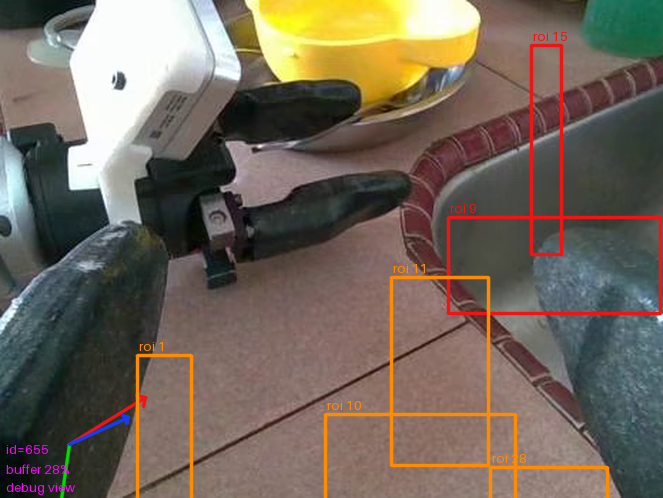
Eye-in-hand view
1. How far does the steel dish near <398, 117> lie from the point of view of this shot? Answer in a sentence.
The camera is 28.3 cm from the steel dish near <398, 117>.
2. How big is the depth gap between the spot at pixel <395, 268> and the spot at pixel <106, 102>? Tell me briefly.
8.3 cm.
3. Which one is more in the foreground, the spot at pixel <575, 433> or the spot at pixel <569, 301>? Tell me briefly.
The spot at pixel <569, 301>, it seems.
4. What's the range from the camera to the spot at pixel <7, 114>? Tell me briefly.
Somewhere near 34.3 cm.
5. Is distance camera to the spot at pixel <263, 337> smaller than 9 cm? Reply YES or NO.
NO
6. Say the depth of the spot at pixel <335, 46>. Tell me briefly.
About 27.4 cm from the camera.
